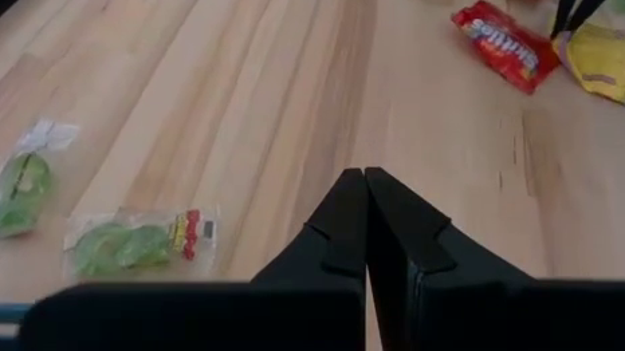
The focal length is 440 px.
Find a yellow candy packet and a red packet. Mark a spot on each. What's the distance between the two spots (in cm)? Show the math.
Yellow candy packet: at (598, 51), depth ≈ 33.4 cm
Red packet: at (518, 54), depth ≈ 32.4 cm
Offset across the image ≈ 6.8 cm
Depth offset = 33.4 - 32.4 = 1.0 cm
Straight-line distance = √(offset across the image² + depth offset²) = √(6.8² + 1.0²) = 6.9 cm
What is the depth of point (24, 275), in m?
0.21
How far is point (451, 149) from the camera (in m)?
0.28
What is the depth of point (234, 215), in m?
0.24
